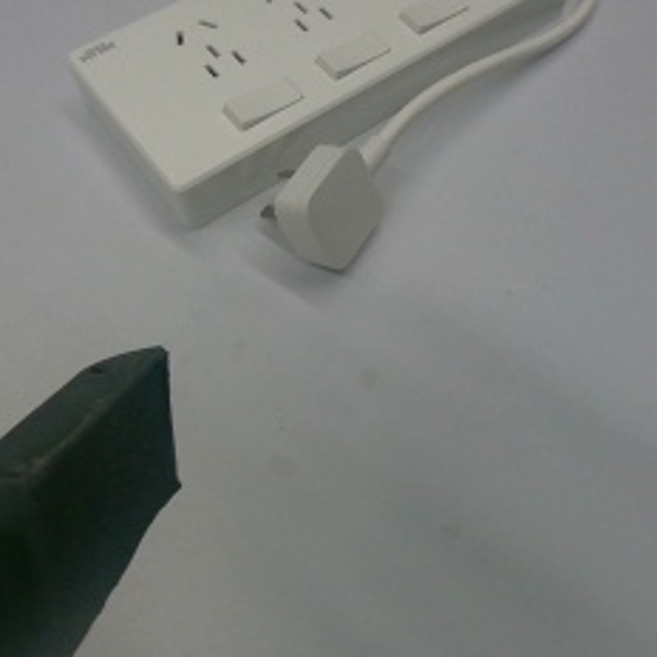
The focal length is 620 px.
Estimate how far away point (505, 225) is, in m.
0.248
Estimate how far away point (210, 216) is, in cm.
24.0
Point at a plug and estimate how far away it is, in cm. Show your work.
Pixel: (324, 210)
Endpoints: (296, 254), (363, 159)
Size in pixels = sqrt((363 - 296)**2 + (254 - 159)**2) = 116 px
Real size ~ 4.2 cm
Depth = focal length * real size / size in pixels = 620 * 4.2 / 116 = 22.4 cm
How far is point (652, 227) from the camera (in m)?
0.251
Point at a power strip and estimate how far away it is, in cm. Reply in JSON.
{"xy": [227, 83], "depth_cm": 24.1}
